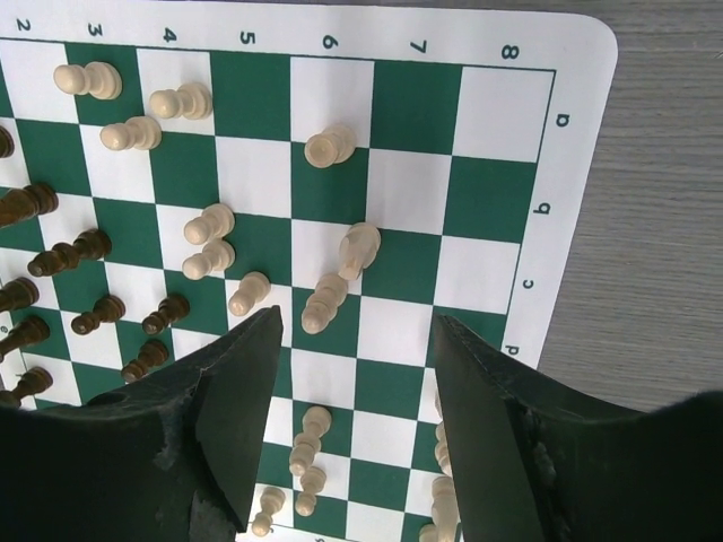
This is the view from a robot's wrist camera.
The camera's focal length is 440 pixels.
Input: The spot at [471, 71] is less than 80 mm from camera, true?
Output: Nope
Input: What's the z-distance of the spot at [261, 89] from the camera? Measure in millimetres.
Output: Around 198 mm
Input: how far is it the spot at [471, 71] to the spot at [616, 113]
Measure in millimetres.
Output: Around 61 mm
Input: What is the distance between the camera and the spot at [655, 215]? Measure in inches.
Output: Around 7.5 in
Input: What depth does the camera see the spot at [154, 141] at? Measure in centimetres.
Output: Around 21.1 cm
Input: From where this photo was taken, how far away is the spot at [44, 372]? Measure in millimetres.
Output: Around 286 mm
